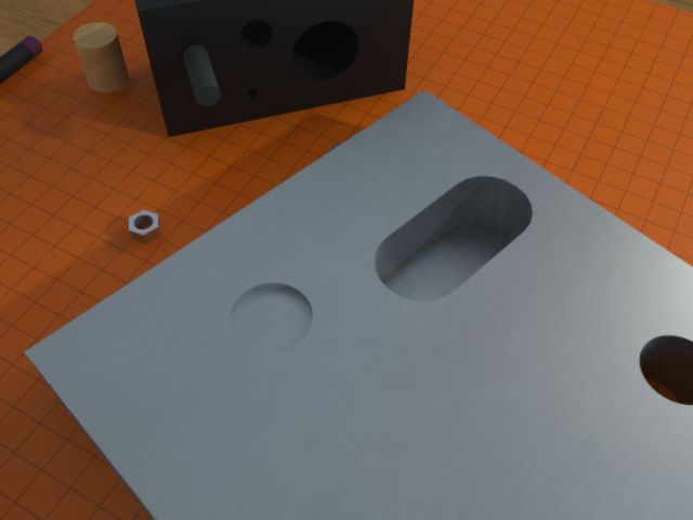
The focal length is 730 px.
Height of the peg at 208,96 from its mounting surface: 2.9cm
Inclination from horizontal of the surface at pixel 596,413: 0 deg
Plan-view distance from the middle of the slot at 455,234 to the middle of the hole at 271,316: 8.2cm
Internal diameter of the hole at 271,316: 3.0cm
